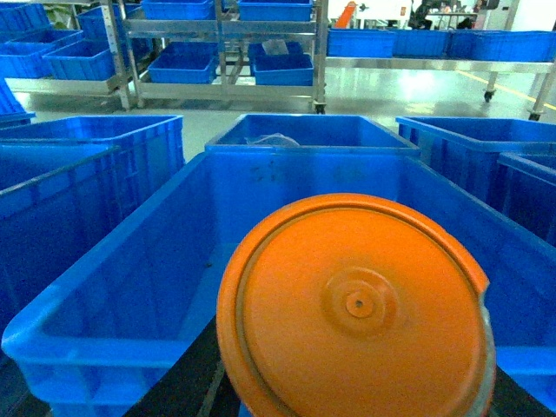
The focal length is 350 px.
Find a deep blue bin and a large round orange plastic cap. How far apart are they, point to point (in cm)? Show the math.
Deep blue bin: pixel (462, 148), depth ≈ 62.2 cm
Large round orange plastic cap: pixel (350, 314), depth ≈ 6.3 cm
Gap across the image ≈ 33.7 cm
Depth gap = 62.2 - 6.3 = 55.9 cm
Total distance = sqrt(gap across the image^2 + depth gap^2) = sqrt(33.7^2 + 55.9^2) = 65.3 cm
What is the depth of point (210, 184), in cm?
53.1
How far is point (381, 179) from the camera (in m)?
0.55
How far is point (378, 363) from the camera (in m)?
0.06
